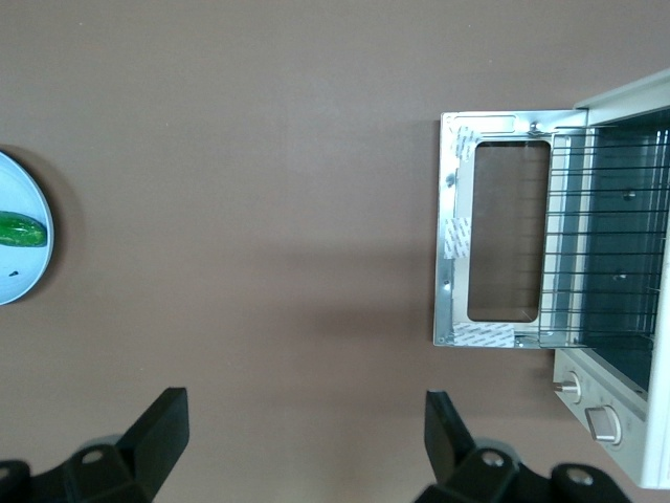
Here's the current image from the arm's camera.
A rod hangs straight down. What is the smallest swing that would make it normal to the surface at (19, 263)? 7 degrees
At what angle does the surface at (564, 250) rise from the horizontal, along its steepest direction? 6 degrees
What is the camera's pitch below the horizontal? 80 degrees
